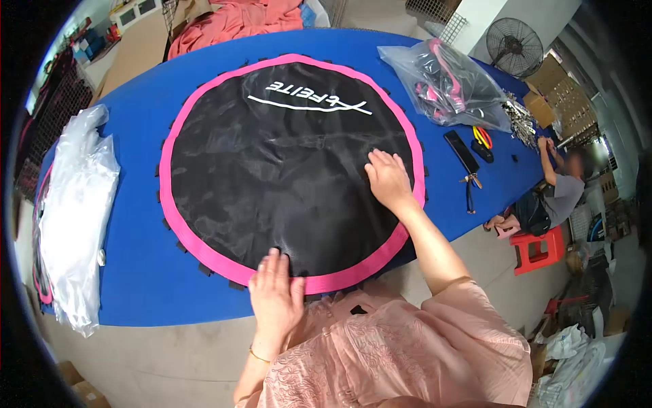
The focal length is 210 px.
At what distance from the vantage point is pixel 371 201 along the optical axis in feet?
1.60

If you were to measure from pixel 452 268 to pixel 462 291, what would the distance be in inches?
2.84

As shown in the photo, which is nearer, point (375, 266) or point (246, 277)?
point (246, 277)

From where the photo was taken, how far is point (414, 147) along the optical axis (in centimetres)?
56.2

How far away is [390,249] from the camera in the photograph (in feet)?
1.46

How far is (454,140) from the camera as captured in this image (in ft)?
2.15

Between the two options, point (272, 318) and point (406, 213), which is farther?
point (406, 213)

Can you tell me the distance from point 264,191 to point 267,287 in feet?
0.67

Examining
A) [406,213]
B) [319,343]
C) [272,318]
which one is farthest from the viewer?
[406,213]

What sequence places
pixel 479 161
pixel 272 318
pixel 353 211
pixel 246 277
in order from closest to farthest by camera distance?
1. pixel 272 318
2. pixel 246 277
3. pixel 353 211
4. pixel 479 161

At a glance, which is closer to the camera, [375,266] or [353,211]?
[375,266]

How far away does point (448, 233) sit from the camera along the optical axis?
522 mm

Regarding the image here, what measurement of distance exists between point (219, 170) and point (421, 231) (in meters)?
0.47

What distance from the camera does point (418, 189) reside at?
49.8 centimetres

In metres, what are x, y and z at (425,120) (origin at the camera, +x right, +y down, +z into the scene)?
(0.316, -0.280, 0.631)

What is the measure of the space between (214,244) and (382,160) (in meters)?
0.42

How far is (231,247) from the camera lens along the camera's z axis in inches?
15.26

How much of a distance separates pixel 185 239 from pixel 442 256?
0.54 m

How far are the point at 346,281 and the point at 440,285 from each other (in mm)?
196

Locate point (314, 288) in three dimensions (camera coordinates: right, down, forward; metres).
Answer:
(-0.038, 0.171, 0.394)

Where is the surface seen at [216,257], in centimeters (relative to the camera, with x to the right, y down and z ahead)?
(-24.0, 11.3, 37.0)

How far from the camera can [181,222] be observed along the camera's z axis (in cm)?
37.9

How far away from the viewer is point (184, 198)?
40.3cm
